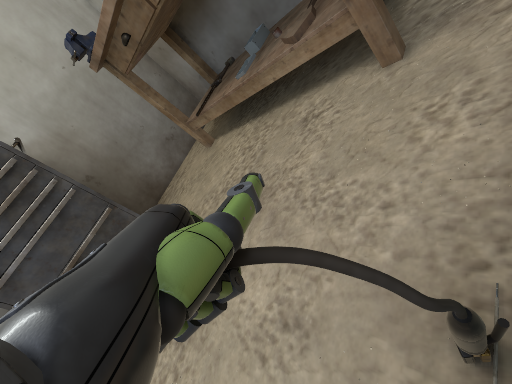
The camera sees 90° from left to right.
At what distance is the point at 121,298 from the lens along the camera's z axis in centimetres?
7.3

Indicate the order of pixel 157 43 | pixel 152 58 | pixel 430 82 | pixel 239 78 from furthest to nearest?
pixel 152 58 > pixel 157 43 > pixel 239 78 > pixel 430 82

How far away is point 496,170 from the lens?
1.568 ft

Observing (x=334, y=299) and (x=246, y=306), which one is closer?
(x=334, y=299)

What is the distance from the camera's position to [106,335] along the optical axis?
0.213 ft

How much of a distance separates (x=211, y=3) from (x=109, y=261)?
1.91 m

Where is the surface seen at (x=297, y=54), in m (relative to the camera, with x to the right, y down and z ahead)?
(0.167, -0.552, 1.019)

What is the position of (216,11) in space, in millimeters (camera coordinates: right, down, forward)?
(-249, -1136, 1598)

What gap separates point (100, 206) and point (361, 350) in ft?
4.99

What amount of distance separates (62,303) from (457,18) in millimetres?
1126

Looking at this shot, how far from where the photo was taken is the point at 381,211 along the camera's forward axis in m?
0.60

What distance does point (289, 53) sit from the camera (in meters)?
1.03

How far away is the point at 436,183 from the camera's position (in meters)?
0.55

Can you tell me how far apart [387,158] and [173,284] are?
0.71 metres

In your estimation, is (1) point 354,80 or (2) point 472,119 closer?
(2) point 472,119

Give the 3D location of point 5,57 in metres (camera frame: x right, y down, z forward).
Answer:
(-1.606, -0.862, 1.629)

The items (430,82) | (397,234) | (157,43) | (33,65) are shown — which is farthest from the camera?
(157,43)

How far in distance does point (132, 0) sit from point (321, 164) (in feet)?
3.51

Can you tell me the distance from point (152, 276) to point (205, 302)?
0.06 meters

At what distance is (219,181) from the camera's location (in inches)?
56.24

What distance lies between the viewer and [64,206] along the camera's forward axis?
1.39 m

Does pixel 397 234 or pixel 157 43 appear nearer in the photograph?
pixel 397 234

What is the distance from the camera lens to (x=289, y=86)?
4.794 feet
